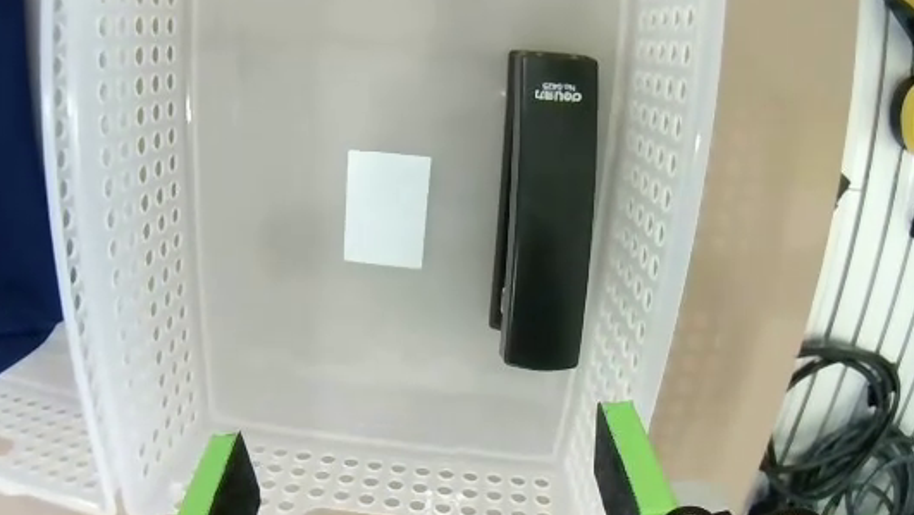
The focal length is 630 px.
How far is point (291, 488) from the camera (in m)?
0.287
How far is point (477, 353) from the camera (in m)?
0.288
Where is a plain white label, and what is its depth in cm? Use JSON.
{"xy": [388, 209], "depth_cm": 27.1}
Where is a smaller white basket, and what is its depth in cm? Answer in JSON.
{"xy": [14, 429], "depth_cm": 30.6}
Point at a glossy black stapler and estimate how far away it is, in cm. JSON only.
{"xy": [546, 205], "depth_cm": 21.6}
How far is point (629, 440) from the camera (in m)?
0.122
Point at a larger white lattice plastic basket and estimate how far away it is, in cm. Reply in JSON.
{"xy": [133, 179], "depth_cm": 23.8}
